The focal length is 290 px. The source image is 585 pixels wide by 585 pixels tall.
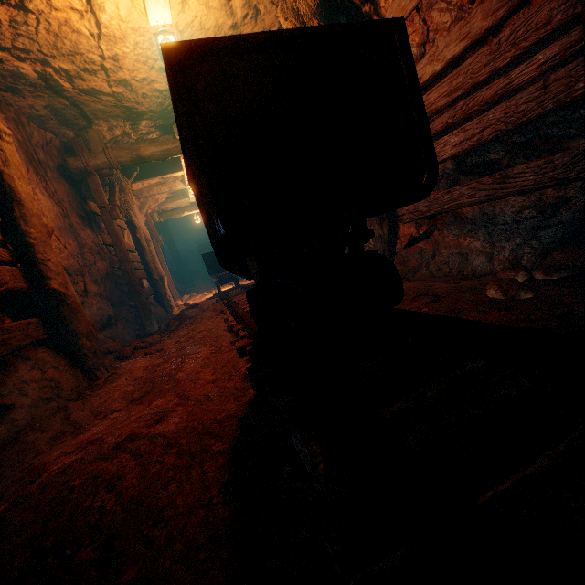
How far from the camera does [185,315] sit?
7.22 meters

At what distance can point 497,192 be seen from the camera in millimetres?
2732

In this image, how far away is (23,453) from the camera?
7.55 feet

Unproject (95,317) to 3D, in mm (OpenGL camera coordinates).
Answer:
(-3688, -471, -5477)

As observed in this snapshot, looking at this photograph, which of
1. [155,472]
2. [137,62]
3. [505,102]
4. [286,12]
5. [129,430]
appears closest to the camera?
[155,472]

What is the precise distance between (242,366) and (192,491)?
5.38ft

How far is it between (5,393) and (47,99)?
5118 mm

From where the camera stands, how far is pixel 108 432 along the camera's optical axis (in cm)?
202

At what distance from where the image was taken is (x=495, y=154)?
3082mm

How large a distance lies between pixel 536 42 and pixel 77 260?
659cm

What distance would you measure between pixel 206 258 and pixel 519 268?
8600 mm

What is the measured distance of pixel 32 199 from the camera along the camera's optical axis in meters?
3.12

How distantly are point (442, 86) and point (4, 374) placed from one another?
16.1 ft

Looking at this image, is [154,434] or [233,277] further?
[233,277]

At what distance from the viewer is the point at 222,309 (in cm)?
559

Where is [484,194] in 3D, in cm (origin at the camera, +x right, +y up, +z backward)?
(188, 96, -285)

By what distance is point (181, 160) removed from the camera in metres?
7.97

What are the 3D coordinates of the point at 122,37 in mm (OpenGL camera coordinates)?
(-2407, 3614, -4152)

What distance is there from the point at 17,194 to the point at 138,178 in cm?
639

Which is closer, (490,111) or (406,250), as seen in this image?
(490,111)

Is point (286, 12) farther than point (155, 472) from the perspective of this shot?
Yes

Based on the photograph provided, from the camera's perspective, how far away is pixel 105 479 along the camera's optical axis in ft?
4.72

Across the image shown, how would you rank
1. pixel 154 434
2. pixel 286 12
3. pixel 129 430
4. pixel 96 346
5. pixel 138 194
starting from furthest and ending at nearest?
1. pixel 138 194
2. pixel 286 12
3. pixel 96 346
4. pixel 129 430
5. pixel 154 434
